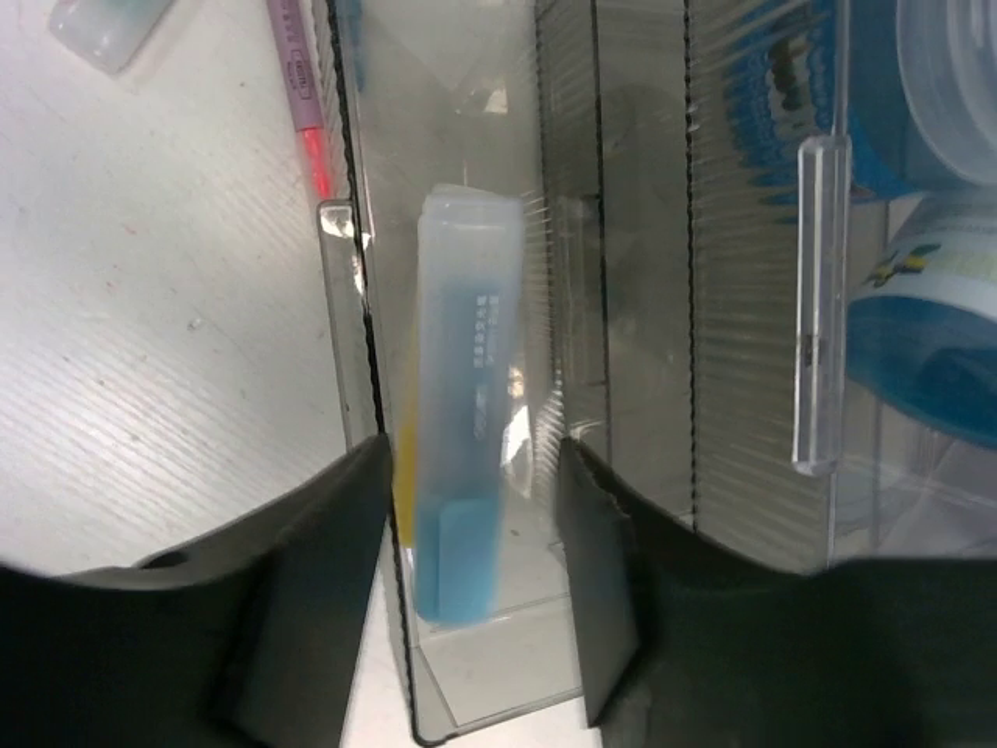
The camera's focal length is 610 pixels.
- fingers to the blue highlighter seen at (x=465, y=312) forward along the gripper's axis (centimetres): 4.3
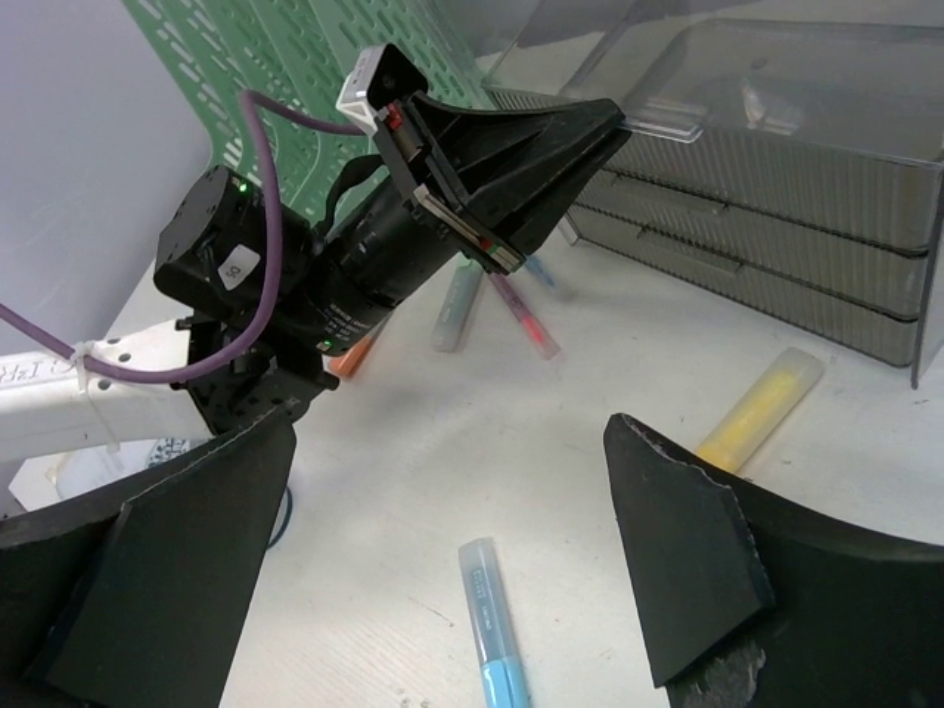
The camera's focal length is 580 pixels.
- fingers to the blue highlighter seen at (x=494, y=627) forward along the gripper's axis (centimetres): 1.2
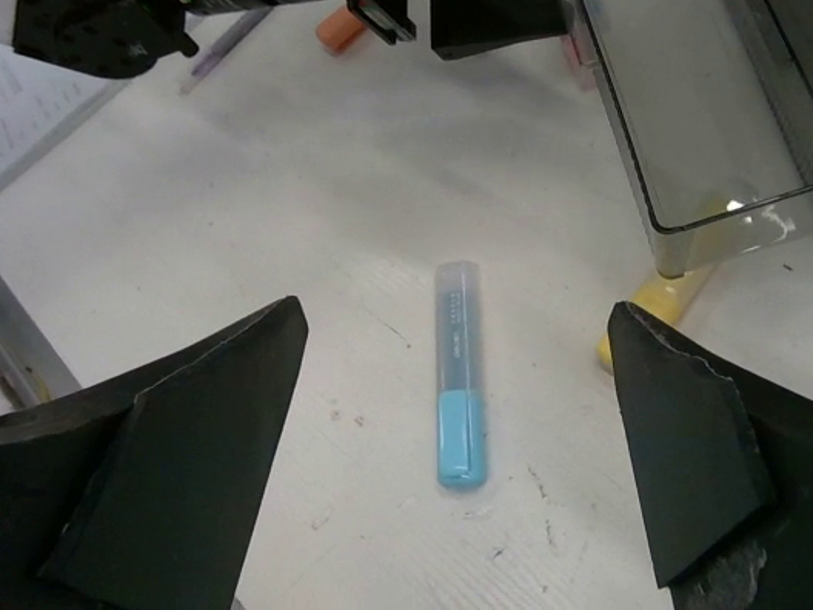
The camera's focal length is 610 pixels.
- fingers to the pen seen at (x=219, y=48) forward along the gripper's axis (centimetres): 35.9
